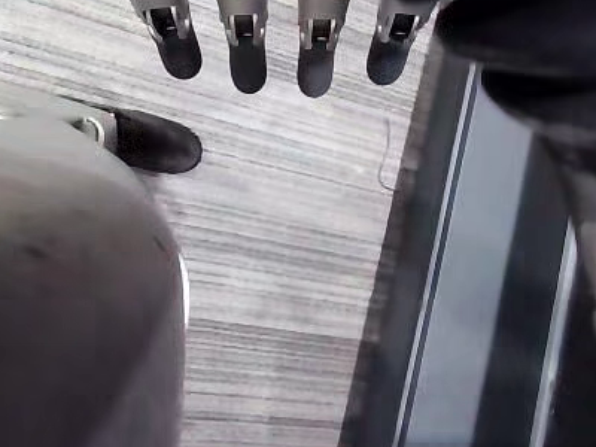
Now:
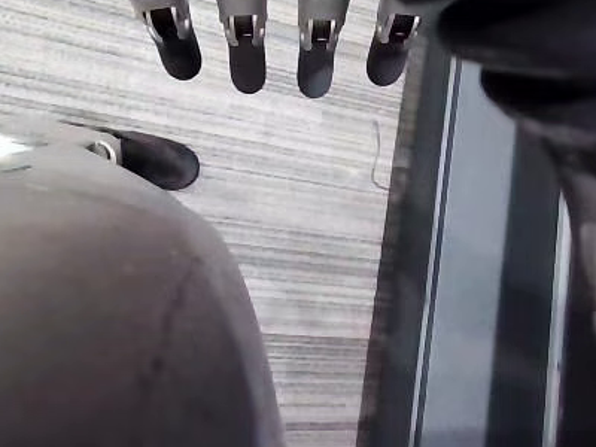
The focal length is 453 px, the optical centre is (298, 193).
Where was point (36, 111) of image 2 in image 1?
[38, 82]
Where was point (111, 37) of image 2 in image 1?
[120, 12]
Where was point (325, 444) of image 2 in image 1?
[307, 441]
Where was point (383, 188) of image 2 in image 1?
[389, 189]
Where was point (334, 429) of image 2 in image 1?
[318, 427]
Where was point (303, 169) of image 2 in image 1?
[307, 162]
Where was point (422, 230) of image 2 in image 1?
[424, 235]
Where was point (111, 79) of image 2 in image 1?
[117, 55]
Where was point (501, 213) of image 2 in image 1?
[507, 224]
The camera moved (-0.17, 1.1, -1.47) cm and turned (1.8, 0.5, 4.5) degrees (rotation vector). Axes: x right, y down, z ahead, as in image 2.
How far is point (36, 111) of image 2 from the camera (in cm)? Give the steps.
Match in image 1: (38, 82)
Lens distortion: small
Corrected for the turn = (38, 82) rotated by (-1.8, -0.5, -4.5) degrees = (27, 117)
Parallax in x = 27 − 36 = -9 px, too small to triangulate
Depth by eye ≈ 53.3 cm
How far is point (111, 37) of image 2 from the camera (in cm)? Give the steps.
Match in image 1: (120, 12)
Lens distortion: small
Corrected for the turn = (120, 12) rotated by (-1.8, -0.5, -4.5) degrees = (104, 42)
Parallax in x = 104 − 111 = -7 px, too small to triangulate
Depth by eye ≈ 55.9 cm
